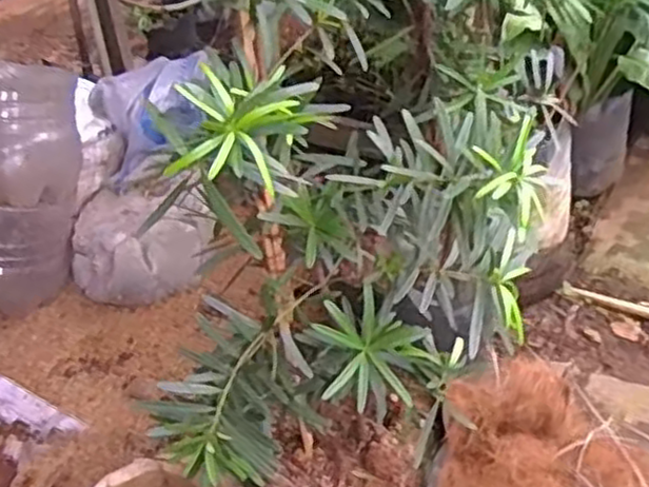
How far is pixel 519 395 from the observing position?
3.016ft

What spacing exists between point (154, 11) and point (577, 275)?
1337 millimetres

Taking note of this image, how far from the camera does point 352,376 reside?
2.258 feet

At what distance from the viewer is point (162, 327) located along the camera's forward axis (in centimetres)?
131.3

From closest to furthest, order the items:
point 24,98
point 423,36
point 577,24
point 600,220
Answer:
point 423,36, point 24,98, point 577,24, point 600,220

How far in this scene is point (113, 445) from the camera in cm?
108.5

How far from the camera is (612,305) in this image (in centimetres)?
131.1

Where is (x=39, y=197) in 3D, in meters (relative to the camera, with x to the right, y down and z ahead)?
(-0.490, -0.079, 1.233)

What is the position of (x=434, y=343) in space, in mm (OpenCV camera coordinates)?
(104, 97, 742)

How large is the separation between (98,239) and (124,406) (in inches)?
12.56

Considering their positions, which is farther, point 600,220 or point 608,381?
point 600,220

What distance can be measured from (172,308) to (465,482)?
0.637 m

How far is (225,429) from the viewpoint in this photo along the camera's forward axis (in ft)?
2.191

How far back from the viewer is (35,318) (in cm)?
132.8

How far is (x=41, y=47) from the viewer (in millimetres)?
2291

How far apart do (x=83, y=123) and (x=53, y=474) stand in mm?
729

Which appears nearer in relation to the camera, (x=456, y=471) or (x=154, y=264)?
(x=456, y=471)

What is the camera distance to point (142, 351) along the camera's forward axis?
1.281 meters

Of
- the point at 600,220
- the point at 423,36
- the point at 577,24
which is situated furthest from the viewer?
the point at 600,220

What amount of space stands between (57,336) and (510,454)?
799 millimetres

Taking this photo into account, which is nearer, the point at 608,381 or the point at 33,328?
the point at 608,381

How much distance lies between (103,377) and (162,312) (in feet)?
0.544

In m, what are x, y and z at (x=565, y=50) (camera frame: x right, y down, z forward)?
(0.392, -0.319, 1.305)
